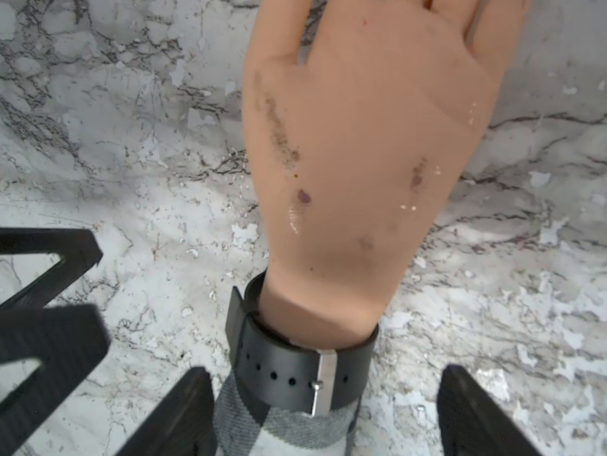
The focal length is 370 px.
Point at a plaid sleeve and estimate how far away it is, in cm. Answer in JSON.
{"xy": [281, 453], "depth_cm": 12.9}
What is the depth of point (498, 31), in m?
0.121
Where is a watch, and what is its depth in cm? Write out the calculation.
Position in the image: (307, 380)
Opposite edges: (226, 319), (364, 386)
Size in pixels = √((364 - 226)² + (386 - 319)²) = 153 px
Actual size ≈ 5.7 cm
Depth = focal length · actual size / size in pixels = 370 · 5.7 / 153 = 13.8 cm
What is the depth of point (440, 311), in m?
0.158
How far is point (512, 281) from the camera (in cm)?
14.7
